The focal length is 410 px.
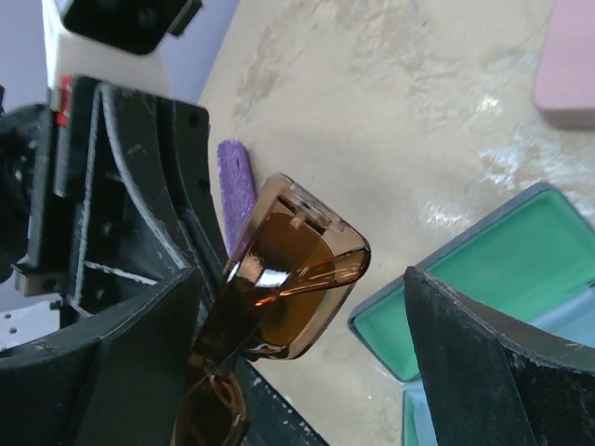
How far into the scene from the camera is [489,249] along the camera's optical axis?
0.793ft

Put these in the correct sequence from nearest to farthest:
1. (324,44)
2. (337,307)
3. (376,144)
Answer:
1. (337,307)
2. (376,144)
3. (324,44)

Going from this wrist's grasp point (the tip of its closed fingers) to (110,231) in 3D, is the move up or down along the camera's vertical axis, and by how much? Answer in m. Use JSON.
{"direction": "up", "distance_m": 0.024}

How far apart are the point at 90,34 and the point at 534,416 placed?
199mm

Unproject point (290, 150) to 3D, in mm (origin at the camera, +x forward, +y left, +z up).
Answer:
(465, 8, 83)

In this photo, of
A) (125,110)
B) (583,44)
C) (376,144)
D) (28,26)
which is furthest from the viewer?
(28,26)

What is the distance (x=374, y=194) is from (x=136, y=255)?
0.796 ft

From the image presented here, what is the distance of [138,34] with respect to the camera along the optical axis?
181mm

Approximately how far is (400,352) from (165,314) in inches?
8.59

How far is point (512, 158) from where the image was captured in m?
0.29

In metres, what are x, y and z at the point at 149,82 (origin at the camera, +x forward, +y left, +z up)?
(0.192, 0.070, 0.066)

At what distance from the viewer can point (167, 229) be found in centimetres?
16.1

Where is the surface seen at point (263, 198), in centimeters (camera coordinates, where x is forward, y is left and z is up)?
(13.4, 1.1, 0.8)

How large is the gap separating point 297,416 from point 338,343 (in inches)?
3.14

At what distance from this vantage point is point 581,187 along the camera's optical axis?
255 mm

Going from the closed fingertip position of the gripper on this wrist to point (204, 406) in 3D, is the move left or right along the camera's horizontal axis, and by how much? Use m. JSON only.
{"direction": "left", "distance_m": 0.036}

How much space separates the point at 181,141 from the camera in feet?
0.61

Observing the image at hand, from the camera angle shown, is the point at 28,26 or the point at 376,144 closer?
the point at 376,144

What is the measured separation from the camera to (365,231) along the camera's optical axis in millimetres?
365

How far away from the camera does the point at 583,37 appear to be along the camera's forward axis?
0.25 m

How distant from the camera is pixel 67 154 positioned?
0.16m

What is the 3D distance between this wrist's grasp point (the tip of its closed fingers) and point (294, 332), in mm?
16

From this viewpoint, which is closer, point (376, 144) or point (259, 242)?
point (259, 242)

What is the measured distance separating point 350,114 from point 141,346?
1.178ft

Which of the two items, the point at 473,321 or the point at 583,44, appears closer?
the point at 473,321

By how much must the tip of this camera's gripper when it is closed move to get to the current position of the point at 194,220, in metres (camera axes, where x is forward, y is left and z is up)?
(0.027, 0.045, 0.029)

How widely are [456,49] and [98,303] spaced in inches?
13.25
